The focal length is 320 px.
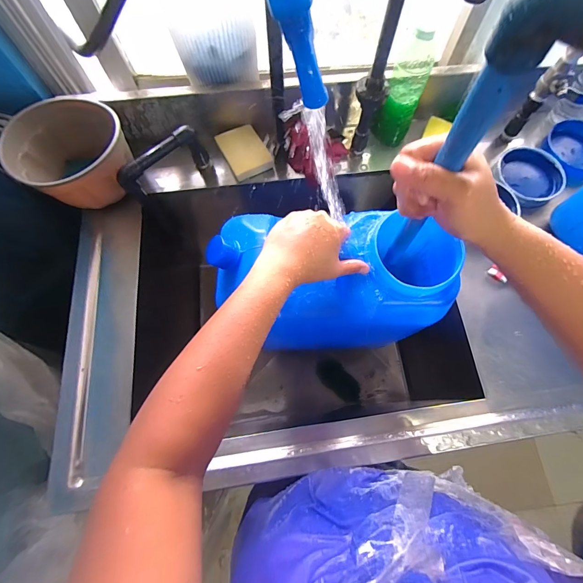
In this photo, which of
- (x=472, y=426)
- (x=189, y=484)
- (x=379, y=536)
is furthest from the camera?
(x=472, y=426)

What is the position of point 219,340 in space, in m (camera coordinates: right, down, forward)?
(-0.066, 0.044, 0.312)

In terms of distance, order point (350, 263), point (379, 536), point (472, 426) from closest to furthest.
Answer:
point (379, 536) → point (350, 263) → point (472, 426)

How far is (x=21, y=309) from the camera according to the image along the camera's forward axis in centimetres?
62.0

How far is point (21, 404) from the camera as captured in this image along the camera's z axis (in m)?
0.528

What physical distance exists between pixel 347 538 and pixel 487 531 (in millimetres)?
98

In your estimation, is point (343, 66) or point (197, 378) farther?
point (343, 66)

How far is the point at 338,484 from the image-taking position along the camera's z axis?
362 millimetres

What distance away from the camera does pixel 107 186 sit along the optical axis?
0.521 meters

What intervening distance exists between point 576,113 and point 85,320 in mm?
990

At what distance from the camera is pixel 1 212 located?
59.5cm

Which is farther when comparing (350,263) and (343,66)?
(343,66)

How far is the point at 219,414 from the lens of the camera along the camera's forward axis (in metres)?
0.297

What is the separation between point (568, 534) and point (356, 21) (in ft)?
5.458

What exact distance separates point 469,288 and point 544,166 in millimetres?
311

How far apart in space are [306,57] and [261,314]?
0.728 ft

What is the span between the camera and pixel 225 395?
30.2 centimetres

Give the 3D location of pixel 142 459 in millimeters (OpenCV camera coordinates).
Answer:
(-109, 123, 255)

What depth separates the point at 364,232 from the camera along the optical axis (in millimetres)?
425

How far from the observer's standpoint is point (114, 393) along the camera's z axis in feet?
1.827

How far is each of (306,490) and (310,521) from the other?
64 mm

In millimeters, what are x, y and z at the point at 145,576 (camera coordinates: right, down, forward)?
(-85, 167, 208)

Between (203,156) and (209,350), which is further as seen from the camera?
(203,156)
